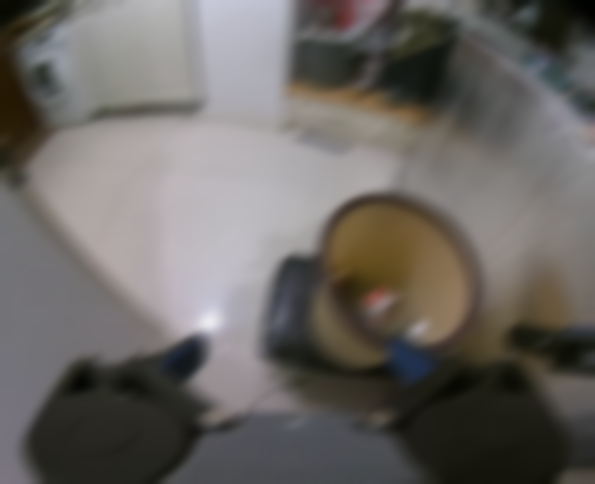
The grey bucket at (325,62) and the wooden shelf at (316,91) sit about 14.9 cm from each other.
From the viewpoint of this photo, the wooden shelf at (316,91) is 101.7 cm away.
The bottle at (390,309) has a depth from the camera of 43.9 cm.
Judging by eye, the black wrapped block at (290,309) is 57.4 cm from the camera.
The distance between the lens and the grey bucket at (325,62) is 89.9 cm.
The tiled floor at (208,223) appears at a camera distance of 94.7 cm.
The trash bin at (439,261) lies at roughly 42.4 cm from the camera.
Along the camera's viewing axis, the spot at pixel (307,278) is 60.8 cm out.
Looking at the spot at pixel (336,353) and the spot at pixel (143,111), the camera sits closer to the spot at pixel (336,353).
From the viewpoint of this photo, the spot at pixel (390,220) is 43.3 cm away.
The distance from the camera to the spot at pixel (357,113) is 106.3 cm.
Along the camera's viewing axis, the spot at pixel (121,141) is 116.4 cm out.
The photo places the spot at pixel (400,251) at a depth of 48.1 cm.
